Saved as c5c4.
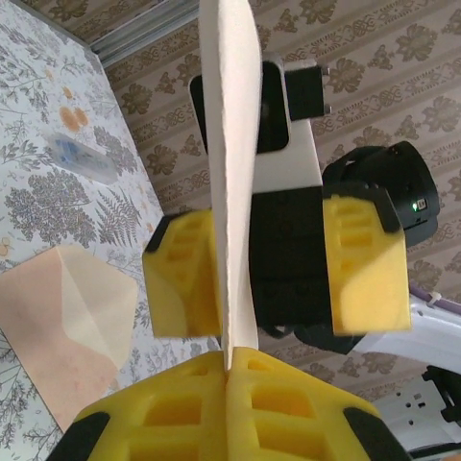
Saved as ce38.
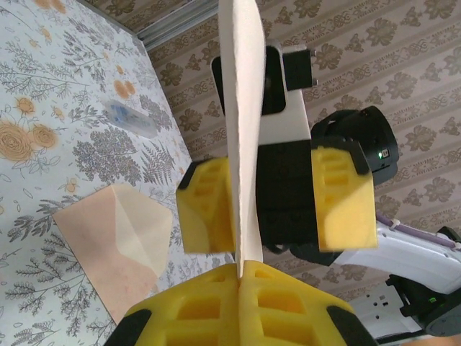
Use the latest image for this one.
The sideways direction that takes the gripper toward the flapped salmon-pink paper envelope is left.
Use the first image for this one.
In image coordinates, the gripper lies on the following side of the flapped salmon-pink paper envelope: right.
